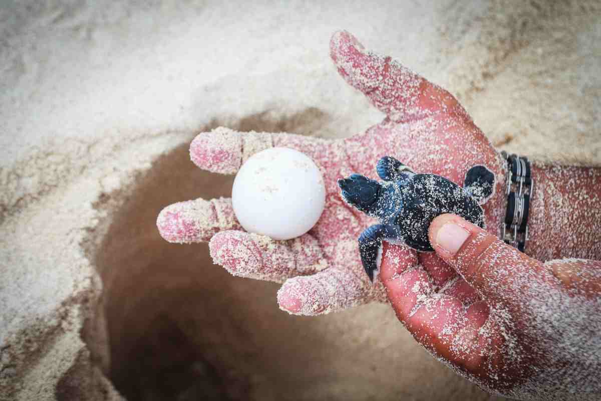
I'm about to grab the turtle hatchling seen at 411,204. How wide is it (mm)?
around 46 mm

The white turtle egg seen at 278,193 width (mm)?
around 47 mm

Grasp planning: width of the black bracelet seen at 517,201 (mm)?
around 12 mm

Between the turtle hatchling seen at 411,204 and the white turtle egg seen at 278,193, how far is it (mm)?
around 68 mm

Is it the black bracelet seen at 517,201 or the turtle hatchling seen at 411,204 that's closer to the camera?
the turtle hatchling

